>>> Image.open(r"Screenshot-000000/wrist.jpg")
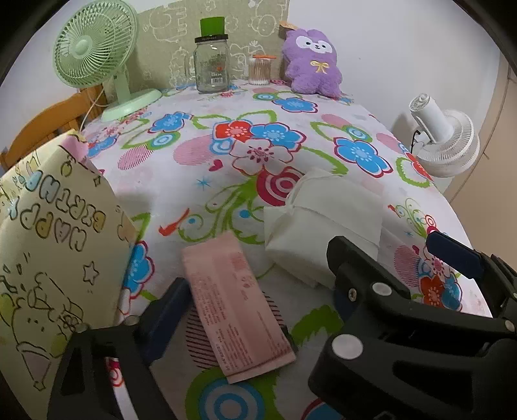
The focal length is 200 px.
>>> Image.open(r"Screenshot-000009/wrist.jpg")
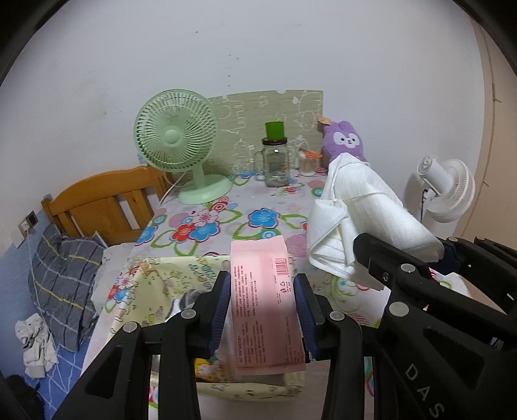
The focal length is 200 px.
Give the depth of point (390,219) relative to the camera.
0.088 metres.

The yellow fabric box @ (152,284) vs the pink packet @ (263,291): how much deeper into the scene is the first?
0.119 metres.

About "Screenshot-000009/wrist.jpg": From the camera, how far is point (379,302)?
0.248 metres.

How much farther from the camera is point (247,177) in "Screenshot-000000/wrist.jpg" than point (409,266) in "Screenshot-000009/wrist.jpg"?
0.112 metres.

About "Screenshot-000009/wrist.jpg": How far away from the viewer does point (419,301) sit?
0.051 metres.

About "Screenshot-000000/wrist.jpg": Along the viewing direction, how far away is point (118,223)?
0.108 metres.

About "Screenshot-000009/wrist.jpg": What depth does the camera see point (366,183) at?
0.100 metres.

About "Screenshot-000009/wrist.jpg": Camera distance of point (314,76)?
0.492 metres.

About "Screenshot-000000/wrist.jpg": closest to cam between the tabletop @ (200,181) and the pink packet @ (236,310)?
The pink packet.

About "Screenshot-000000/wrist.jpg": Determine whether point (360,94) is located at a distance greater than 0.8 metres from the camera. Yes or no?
No.

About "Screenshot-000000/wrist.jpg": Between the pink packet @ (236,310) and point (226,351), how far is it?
0.024 metres.

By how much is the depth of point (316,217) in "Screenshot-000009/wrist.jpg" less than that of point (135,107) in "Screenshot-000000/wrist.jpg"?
0.215 metres.

